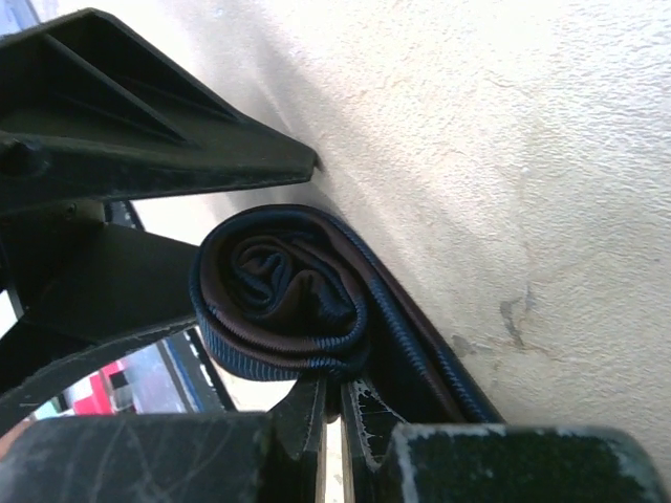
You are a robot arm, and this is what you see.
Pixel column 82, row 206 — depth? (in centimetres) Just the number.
17.5
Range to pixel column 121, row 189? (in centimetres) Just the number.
11.5
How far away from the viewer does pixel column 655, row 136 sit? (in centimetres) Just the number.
7.3
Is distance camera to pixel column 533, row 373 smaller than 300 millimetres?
Yes
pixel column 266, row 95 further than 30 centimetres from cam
No
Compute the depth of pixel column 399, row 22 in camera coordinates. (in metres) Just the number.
0.107
